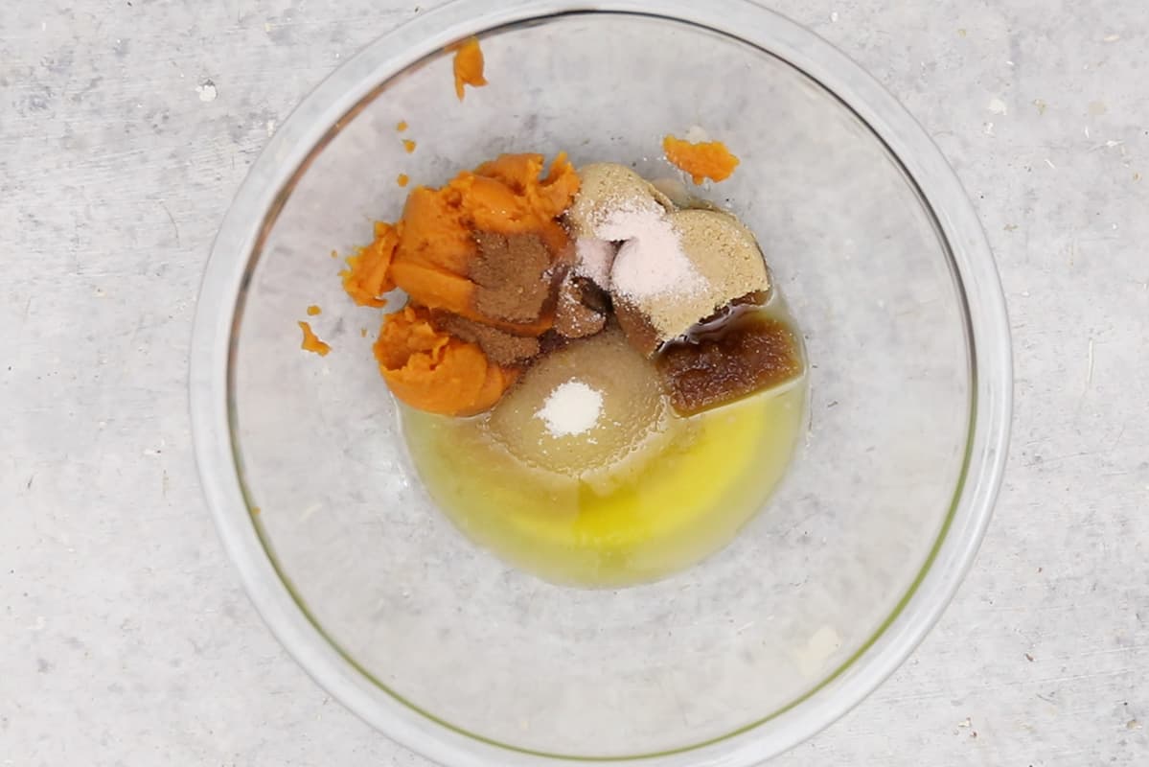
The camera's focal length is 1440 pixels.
the orange pumpkin puree at (x=450, y=277) physical width = 3.2 inches.
d(the bowl interior at (x=695, y=612), the brown sugar mound at (x=728, y=360)) = 3.3 inches.
width of the bowl interior = 9.2 inches.
range to the brown sugar mound at (x=728, y=360) = 18.5 inches.
the bowl interior observed depth = 18.5 inches.
